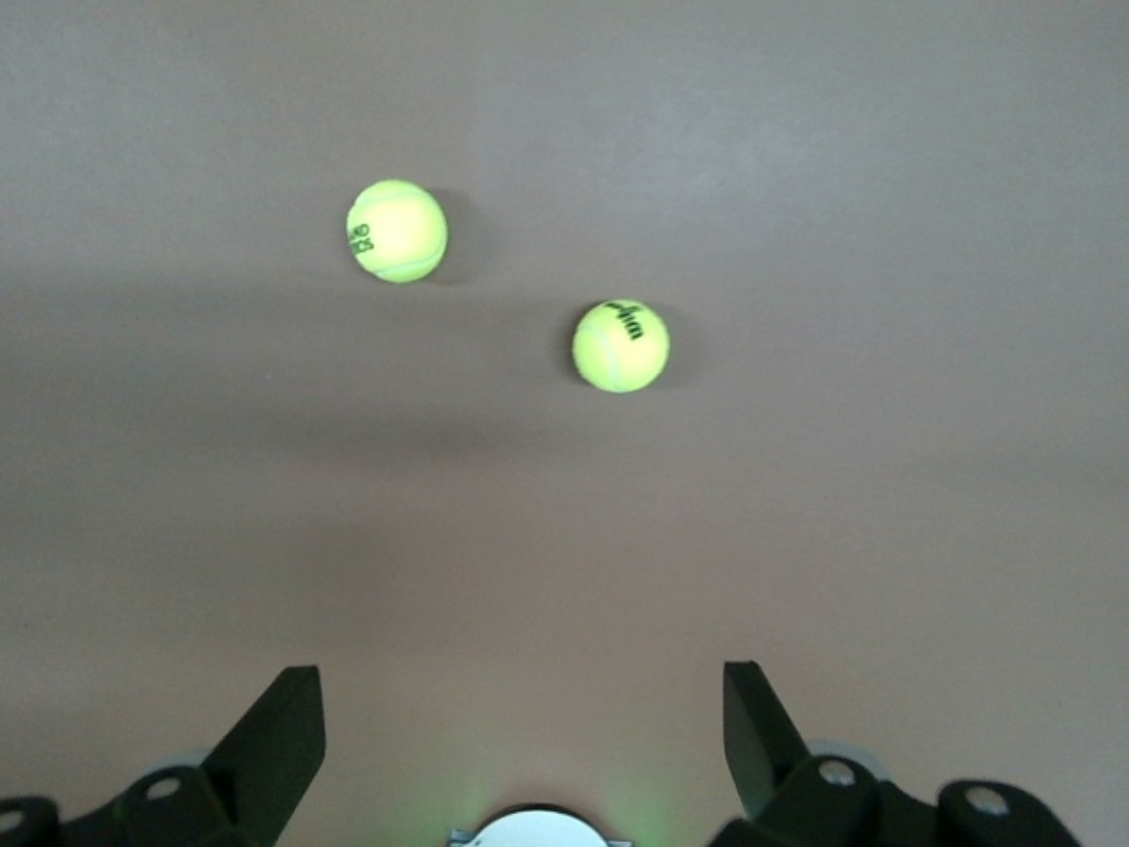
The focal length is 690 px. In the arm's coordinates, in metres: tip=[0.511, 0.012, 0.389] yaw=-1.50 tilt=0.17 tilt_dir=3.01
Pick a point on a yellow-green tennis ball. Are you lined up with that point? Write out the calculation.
Yellow-green tennis ball: pixel (394, 224)
Where the gripper would land: (566, 364)
Gap right in the image ≈ -0.111 m
Gap up in the image ≈ 0.106 m
Image right, in the arm's axes = (cos(yaw), sin(yaw)) = (cos(-1.50), sin(-1.50)) = (0.071, -0.997)
Image up, in the arm's axes = (-sin(yaw), cos(yaw)) = (0.997, 0.071)
Move = gap right × image right + gap up × image up = -0.111 × (0.071, -0.997) + 0.106 × (0.997, 0.071) = (0.098, 0.118) m
New position = tip + move = (0.511, 0.012) + (0.098, 0.118) = (0.609, 0.130) m
Length of the move = √(0.098² + 0.118²) = 0.153 m
Lined up (within 0.02 m)? 0.153 ≥ 0.02, so no
